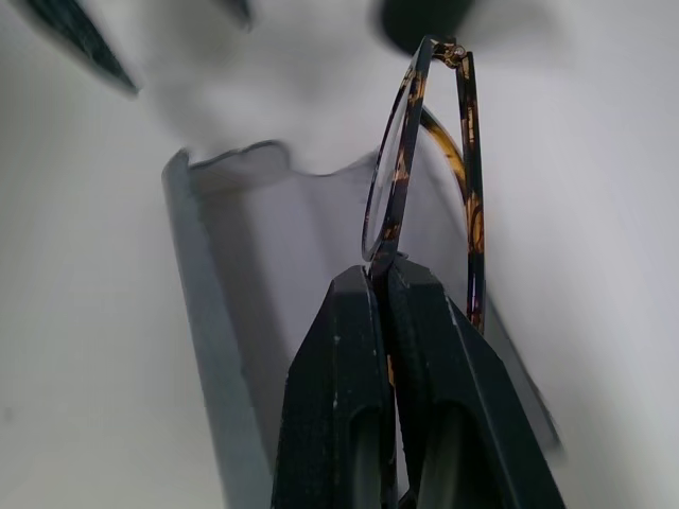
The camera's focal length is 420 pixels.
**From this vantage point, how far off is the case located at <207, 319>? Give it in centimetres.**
17.0 centimetres

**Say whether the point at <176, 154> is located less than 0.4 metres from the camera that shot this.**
yes

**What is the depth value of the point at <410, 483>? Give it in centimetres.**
6.6 centimetres

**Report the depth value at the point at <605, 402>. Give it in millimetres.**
190 millimetres

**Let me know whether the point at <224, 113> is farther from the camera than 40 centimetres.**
no

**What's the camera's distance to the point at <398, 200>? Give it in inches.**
3.6 inches

